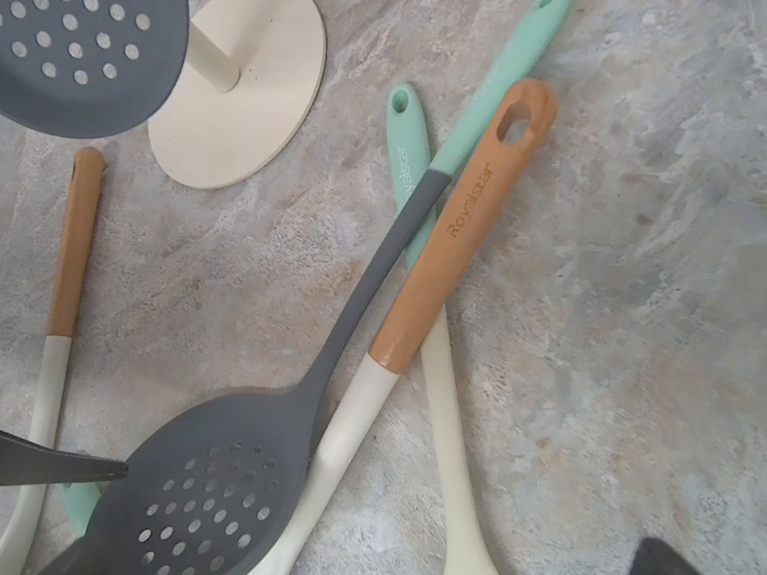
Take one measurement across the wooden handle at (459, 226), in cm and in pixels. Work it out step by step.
Physical span ≈ 12.7 cm
Endpoints: (379, 363), (544, 83)
Apparent span = √((544 - 379)² + (363 - 83)²) = 325 px
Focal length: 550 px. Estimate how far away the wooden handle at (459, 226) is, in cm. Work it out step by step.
Depth = focal length · physical span / apparent span = 550 · 12.7 / 325 = 21.5 cm
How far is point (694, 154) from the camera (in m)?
0.23
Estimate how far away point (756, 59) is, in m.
0.23
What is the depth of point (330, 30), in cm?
34.1
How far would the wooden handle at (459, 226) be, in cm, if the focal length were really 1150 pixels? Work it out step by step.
Depth = focal length · physical span / apparent span = 1150 · 12.7 / 325 = 44.9 cm
